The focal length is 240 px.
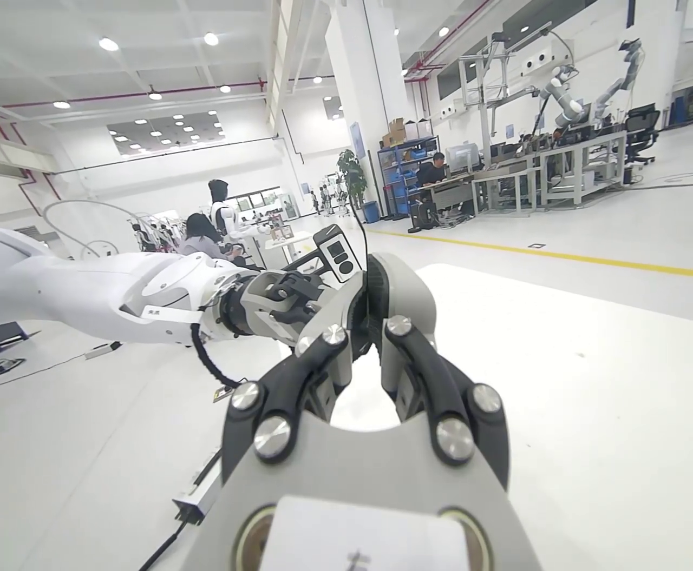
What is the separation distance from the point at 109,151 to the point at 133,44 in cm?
243.1

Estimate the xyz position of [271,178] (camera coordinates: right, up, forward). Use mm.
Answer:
(-2648, 2447, 6639)

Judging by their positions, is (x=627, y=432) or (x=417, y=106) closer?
(x=627, y=432)

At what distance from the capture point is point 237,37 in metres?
4.611

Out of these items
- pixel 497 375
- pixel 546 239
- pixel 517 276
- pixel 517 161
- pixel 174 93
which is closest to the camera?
pixel 497 375

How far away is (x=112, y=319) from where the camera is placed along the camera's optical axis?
26.9cm

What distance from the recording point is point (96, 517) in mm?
982

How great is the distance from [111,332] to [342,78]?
4.815m

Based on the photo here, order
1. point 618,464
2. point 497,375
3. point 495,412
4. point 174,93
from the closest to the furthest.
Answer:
point 495,412 → point 618,464 → point 497,375 → point 174,93

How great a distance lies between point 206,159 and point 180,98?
1311mm

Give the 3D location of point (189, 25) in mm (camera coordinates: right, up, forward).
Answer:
(-2972, 4046, 4026)

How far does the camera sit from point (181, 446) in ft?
4.008

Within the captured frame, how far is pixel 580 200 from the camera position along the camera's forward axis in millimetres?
2888

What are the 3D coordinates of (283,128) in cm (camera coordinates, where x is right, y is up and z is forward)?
(-218.6, 362.9, 630.2)

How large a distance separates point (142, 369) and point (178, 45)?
18.536ft

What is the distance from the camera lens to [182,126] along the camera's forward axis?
573.2 centimetres

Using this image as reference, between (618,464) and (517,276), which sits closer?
(618,464)

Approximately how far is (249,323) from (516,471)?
1.054ft

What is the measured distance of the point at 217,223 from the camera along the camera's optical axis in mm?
2607

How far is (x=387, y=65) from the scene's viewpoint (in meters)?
3.781

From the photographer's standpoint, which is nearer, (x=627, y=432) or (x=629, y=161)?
(x=627, y=432)

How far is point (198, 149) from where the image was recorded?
589.1 centimetres

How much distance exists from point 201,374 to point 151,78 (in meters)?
6.380
